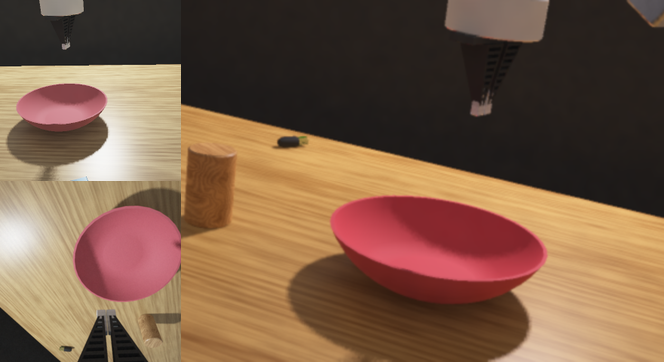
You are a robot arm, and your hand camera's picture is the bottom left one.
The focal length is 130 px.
How far laterally do the gripper fingers have to travel to be aligned with the cylinder?
A. right 115mm
B. left 115mm
Answer: A
Determine the left-right offset of the plug from the fingertips.
A. right 109mm
B. left 109mm
Answer: B
how far forward along the gripper's axis is the cylinder relative to the finger tips
A. 83mm
B. 39mm
Answer: A
Project the fingertip-to-plug vector onto the approach axis: how long is it?
A. 68mm
B. 136mm
Answer: B
